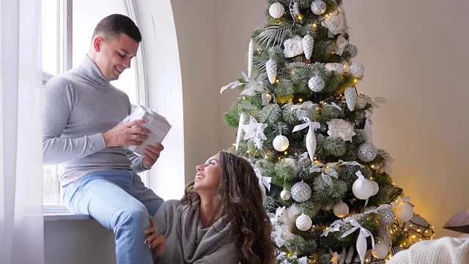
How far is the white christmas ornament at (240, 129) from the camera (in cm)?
309.4
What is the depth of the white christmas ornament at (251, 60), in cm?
313.9
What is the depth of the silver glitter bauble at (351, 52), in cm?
314.8
